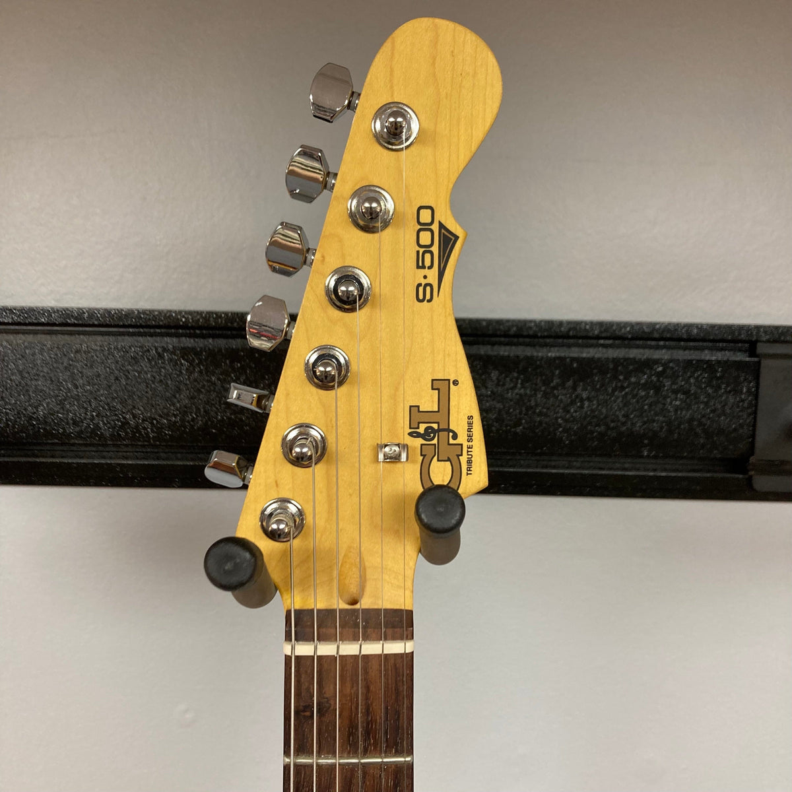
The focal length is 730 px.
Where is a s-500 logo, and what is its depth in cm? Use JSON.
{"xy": [431, 253], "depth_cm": 23.9}
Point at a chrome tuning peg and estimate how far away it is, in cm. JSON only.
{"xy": [332, 92], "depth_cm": 22.9}
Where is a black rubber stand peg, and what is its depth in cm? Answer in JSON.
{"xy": [439, 523], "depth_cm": 20.6}
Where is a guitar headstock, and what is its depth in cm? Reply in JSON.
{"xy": [373, 336], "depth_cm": 24.3}
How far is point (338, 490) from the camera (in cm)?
24.8
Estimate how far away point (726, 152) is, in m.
0.309
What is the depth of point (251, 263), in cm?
31.1
